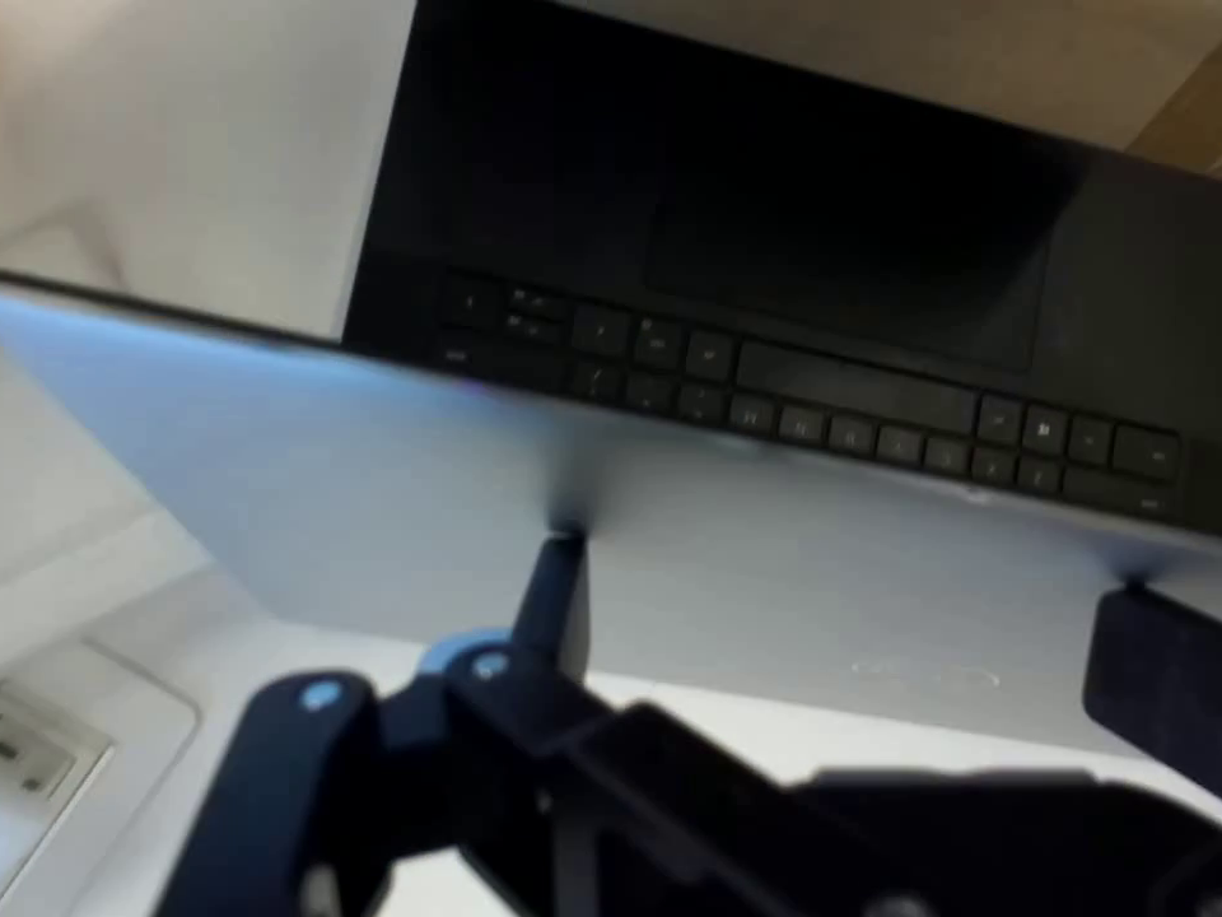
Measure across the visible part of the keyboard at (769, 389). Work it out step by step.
Real span: about 28.8 cm
Endpoints: (439, 317), (1177, 480)
Apparent span = sqrt((1177 - 439)^2 + (480 - 317)^2) = 756 px
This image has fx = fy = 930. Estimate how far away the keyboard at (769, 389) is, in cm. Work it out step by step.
Depth = focal length * real span / apparent span = 930 * 28.8 / 756 = 35.4 cm
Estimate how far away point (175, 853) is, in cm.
29.8
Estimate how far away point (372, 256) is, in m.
0.317
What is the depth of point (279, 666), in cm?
30.6
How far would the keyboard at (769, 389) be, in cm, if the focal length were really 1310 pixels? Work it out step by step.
Depth = focal length * real span / apparent span = 1310 * 28.8 / 756 = 49.9 cm
